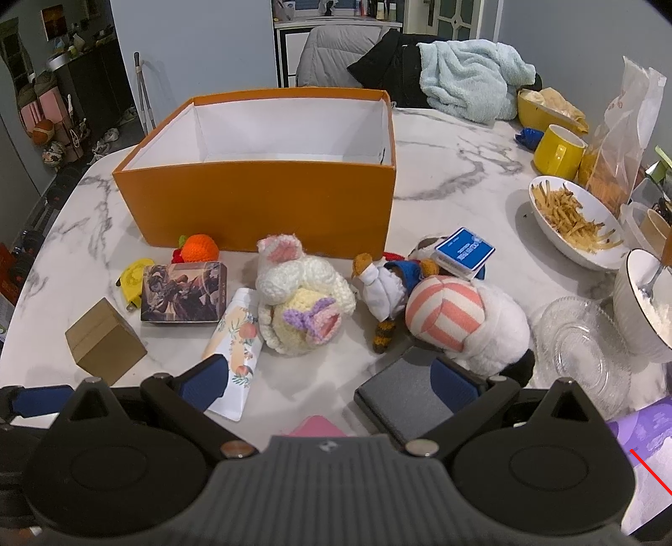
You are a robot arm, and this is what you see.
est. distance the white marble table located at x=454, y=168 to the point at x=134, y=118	3.423 meters.
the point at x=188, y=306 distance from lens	0.269 meters.
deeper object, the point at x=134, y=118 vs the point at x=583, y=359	The point at x=134, y=118.
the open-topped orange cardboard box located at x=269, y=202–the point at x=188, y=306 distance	0.122 meters.
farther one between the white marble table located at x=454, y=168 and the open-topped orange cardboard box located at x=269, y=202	The white marble table.
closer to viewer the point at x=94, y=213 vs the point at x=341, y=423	The point at x=341, y=423.
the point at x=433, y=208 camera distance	0.388 meters.
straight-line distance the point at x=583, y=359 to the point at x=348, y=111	0.428 meters.
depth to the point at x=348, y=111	0.388 meters.
